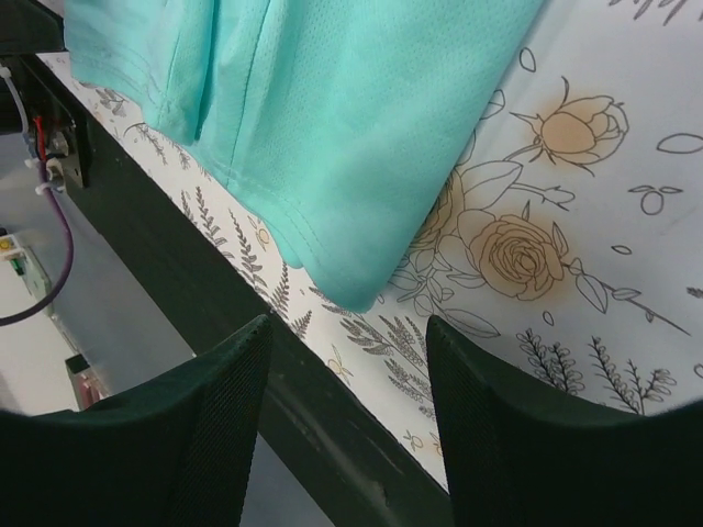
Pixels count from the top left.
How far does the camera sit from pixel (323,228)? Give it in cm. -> 16.0
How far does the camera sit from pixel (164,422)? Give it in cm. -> 6.5
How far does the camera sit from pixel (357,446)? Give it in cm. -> 22.8
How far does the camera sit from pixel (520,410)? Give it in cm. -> 6.9
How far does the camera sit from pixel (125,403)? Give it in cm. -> 7.4
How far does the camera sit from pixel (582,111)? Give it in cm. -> 10.2
